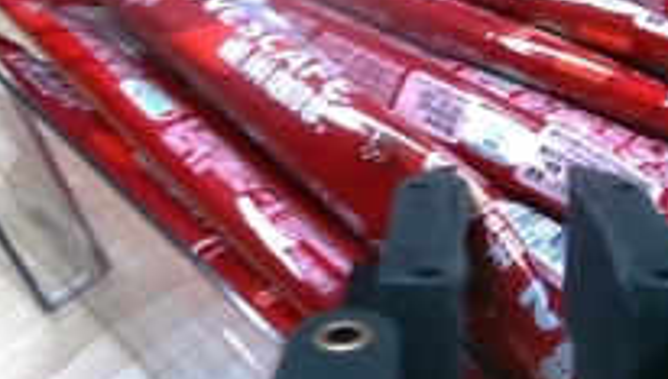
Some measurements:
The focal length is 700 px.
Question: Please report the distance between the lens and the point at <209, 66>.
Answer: Maybe 134 mm.

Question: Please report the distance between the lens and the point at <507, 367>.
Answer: Maybe 89 mm.

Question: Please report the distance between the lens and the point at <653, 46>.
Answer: Maybe 132 mm.

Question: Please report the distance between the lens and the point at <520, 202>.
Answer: Maybe 124 mm.

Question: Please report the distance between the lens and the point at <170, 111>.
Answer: Maybe 135 mm.

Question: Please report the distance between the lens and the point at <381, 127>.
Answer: Maybe 108 mm.

